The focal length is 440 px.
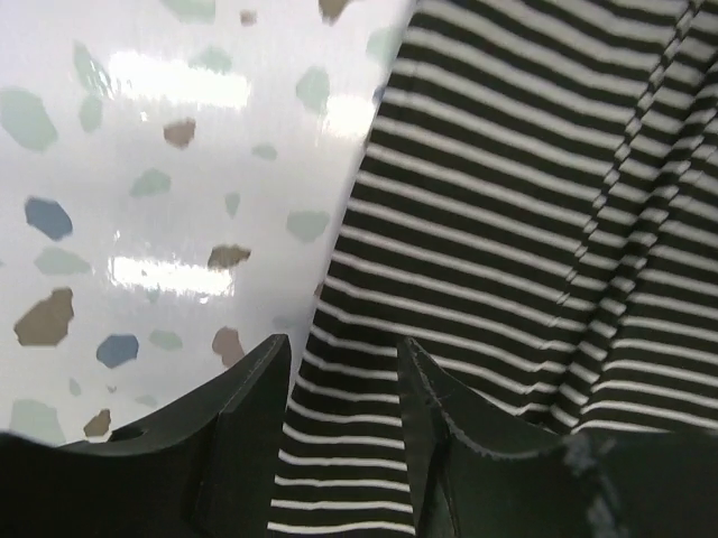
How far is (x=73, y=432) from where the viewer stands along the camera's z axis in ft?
0.537

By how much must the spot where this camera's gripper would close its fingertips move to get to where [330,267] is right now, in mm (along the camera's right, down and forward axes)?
(-5, -26, 13)

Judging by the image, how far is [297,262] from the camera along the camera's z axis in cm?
16.1

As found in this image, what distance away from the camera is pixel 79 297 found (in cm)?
15.3

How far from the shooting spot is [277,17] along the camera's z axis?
0.141 m

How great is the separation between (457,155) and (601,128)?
57mm

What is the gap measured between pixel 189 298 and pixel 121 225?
0.034 meters

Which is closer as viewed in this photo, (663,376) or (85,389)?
(85,389)

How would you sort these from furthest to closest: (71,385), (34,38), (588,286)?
(588,286) > (71,385) > (34,38)

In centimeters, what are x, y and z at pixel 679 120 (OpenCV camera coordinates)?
(12.1, -5.9, 16.7)

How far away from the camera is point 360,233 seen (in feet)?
0.524

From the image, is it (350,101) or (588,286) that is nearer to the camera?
(350,101)

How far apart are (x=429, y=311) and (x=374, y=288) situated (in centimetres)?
2.4

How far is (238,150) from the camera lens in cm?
14.9

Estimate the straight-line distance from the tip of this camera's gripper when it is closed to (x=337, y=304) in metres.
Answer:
0.020

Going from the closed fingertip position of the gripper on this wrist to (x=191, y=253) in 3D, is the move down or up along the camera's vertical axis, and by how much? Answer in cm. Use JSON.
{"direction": "up", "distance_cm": 3.1}

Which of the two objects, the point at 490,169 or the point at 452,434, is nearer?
the point at 452,434

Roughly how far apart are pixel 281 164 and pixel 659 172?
0.480 feet

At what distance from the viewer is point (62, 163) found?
0.142m

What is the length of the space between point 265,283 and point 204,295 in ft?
0.073

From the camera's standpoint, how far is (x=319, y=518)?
18.3 centimetres

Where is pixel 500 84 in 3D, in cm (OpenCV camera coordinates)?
(4.8, -6.7, 15.5)

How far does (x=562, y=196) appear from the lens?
166 mm

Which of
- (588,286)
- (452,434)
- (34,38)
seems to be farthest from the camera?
(588,286)

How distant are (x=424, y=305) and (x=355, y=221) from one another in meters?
0.042

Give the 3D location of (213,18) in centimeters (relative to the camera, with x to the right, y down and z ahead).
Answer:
(-4.9, -8.1, 13.9)

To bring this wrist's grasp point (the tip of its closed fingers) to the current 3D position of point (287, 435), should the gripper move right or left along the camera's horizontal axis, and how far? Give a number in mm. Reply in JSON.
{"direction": "left", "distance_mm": 23}
